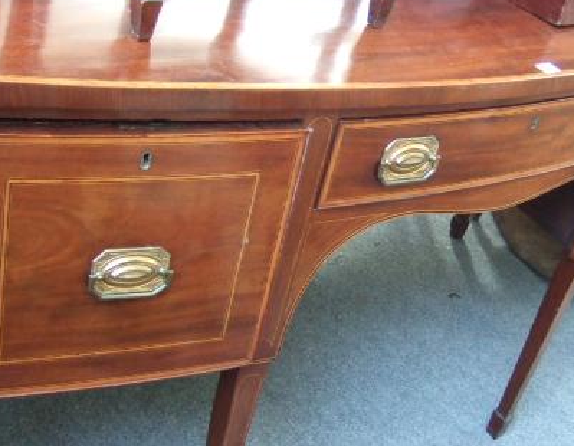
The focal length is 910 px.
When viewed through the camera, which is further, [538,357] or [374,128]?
[538,357]

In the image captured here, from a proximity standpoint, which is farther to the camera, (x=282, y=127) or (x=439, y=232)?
(x=439, y=232)

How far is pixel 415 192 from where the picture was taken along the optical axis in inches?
37.4

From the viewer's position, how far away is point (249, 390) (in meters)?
1.01

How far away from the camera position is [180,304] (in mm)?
861

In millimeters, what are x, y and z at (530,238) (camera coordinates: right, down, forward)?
(533, 33, 1974)

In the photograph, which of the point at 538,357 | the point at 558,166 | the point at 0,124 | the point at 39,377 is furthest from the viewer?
the point at 538,357

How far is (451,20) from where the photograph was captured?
1015 millimetres

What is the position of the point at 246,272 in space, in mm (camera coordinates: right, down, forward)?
(-38, 47, 875)

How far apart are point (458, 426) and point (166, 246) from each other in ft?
2.87

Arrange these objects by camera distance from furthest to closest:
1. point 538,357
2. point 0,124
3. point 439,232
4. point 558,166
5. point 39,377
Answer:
point 439,232 → point 538,357 → point 558,166 → point 39,377 → point 0,124

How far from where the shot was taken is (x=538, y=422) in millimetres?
1574

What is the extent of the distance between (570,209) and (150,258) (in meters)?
0.75

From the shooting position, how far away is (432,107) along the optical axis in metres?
0.87

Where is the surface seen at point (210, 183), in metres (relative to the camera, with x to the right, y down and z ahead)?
(-0.06, -0.03, 0.78)

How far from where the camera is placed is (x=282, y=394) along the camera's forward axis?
1492 mm

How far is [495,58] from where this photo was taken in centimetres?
94

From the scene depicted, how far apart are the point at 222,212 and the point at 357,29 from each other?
25 cm

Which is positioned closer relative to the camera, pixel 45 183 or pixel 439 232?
pixel 45 183

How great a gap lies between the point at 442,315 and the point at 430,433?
332 millimetres

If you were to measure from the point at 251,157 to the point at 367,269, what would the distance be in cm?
108

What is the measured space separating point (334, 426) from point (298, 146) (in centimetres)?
76

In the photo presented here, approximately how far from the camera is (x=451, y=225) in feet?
6.67
